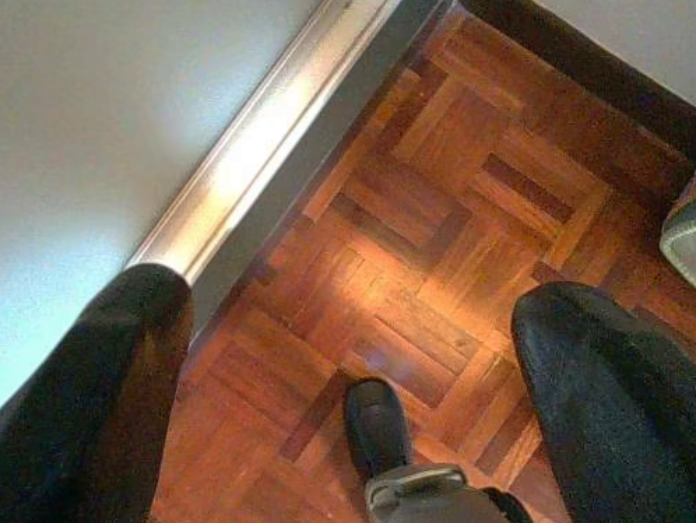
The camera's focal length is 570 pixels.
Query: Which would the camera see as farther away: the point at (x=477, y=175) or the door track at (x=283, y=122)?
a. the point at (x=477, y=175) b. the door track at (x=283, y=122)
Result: a
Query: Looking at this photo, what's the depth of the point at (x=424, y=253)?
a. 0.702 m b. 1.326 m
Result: a
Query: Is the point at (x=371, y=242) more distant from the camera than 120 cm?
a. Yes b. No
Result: b
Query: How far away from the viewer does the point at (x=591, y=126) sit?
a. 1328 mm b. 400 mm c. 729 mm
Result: c
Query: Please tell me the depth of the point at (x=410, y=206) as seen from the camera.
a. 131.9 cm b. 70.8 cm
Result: b
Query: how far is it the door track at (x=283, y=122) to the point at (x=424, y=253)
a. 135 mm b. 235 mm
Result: b
